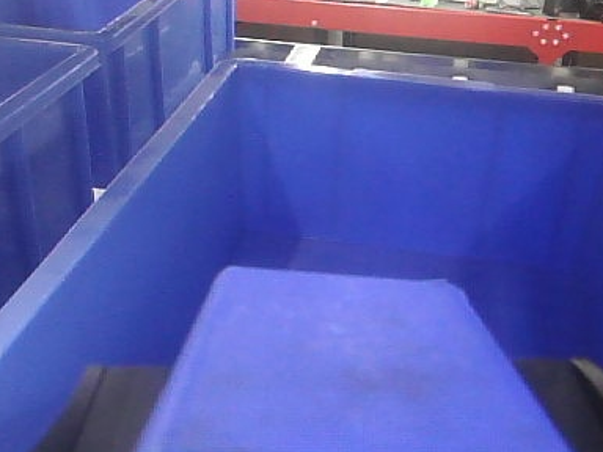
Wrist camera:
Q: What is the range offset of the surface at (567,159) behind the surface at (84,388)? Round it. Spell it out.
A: Fifty-five centimetres
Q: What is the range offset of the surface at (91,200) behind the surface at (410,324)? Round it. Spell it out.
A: Sixty-one centimetres
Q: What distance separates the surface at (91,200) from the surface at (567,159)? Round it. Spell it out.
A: Forty-two centimetres
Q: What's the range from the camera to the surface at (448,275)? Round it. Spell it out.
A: Sixty-nine centimetres
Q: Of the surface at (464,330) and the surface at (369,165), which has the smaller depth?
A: The surface at (464,330)
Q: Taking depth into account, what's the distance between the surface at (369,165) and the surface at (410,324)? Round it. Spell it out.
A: Sixty centimetres
